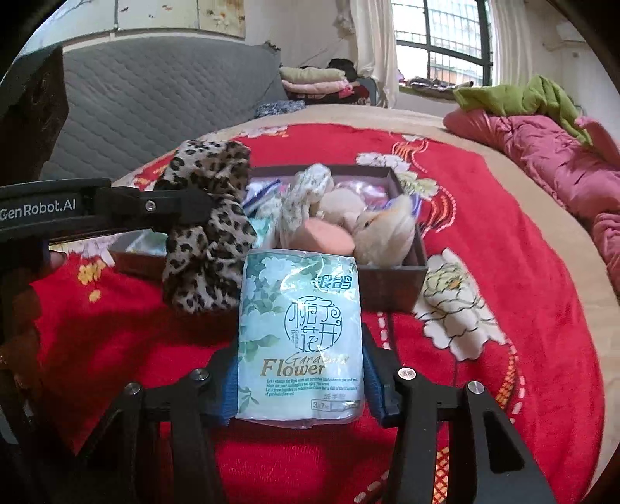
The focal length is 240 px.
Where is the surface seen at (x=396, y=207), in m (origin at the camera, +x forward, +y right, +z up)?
(0.165, 0.067, 0.043)

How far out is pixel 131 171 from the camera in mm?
579

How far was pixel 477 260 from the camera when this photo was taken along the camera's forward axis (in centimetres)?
19.4

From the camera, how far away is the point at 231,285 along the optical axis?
0.132 m

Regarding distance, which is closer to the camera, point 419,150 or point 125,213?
point 125,213

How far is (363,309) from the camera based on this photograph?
6.34 inches

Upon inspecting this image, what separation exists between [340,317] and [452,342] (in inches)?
3.53

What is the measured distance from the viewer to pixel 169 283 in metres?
0.123

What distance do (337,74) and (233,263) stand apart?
1.970m

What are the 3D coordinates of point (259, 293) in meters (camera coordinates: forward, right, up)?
(0.100, -0.020, -0.012)

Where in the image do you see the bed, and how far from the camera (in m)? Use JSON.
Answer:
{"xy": [484, 271], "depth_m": 0.182}

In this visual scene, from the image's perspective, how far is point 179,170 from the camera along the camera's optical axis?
112 millimetres

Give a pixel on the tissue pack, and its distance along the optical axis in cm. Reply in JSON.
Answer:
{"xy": [300, 341], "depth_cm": 9.2}

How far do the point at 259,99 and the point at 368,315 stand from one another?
1540 millimetres

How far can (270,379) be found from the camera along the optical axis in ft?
0.278

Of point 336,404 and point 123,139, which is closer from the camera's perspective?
point 336,404

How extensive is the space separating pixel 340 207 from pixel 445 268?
0.100 m

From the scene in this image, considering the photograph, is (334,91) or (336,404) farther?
(334,91)

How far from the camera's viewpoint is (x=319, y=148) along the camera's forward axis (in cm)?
47.2
